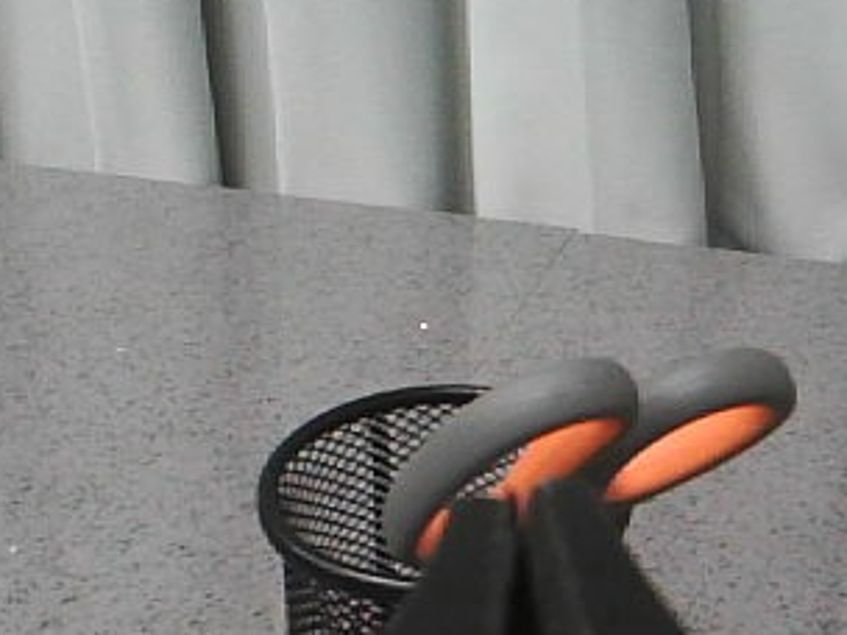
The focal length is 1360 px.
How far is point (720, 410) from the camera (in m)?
0.244
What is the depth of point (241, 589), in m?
0.440
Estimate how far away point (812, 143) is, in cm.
72.8
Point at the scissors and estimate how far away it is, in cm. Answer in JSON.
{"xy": [578, 416], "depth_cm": 22.1}
